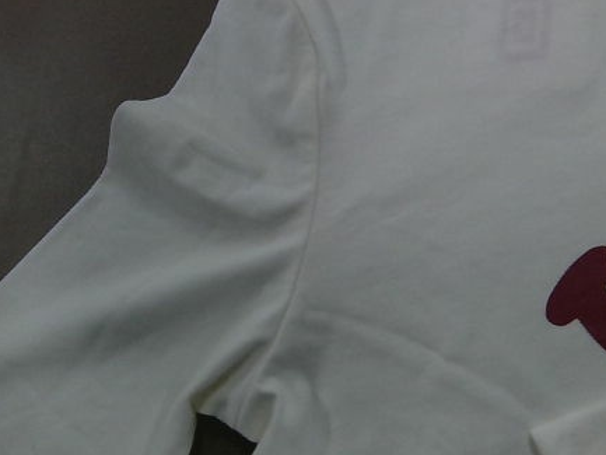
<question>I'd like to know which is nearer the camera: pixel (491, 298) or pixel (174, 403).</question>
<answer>Pixel (491, 298).</answer>
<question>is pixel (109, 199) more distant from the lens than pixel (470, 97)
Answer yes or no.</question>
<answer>Yes.</answer>
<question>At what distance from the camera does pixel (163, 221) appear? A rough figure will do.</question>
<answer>0.30 m.</answer>
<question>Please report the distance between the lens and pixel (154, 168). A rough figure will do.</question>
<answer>0.31 m.</answer>
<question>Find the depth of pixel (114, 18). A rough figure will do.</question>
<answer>0.33 m.</answer>
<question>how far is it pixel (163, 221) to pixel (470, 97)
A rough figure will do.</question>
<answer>0.15 m.</answer>
